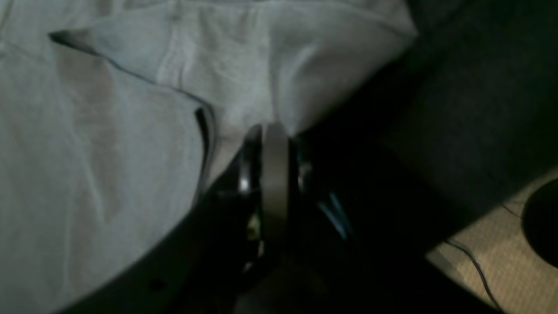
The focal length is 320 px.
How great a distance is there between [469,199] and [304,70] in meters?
0.071

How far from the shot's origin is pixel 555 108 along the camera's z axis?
9.2 centimetres

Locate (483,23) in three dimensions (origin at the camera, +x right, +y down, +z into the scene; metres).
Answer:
(0.064, -0.041, 0.099)

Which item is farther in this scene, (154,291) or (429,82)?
(429,82)

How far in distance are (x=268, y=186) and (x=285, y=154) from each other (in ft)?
0.039

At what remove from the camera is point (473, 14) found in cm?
10.0

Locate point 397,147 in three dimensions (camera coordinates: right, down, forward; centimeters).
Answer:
(4.0, -0.3, 10.5)

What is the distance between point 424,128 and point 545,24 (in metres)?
0.043

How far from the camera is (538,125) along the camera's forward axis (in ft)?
0.310

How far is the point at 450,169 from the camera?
0.107 metres

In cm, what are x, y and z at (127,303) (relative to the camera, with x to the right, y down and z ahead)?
(-2.6, 2.5, 5.3)

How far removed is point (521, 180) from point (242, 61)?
108mm

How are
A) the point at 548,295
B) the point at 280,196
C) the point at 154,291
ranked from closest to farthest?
the point at 154,291 < the point at 280,196 < the point at 548,295

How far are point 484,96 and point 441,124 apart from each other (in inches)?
0.58

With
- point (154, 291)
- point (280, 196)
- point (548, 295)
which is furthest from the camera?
point (548, 295)

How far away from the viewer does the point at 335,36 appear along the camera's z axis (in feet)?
0.351

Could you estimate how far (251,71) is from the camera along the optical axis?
5.12 inches

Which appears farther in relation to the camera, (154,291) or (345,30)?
(345,30)

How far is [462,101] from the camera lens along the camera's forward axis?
0.103 meters

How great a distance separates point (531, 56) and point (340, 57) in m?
0.056

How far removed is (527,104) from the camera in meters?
0.095

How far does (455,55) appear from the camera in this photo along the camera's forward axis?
0.104 meters

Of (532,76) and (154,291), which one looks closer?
(154,291)
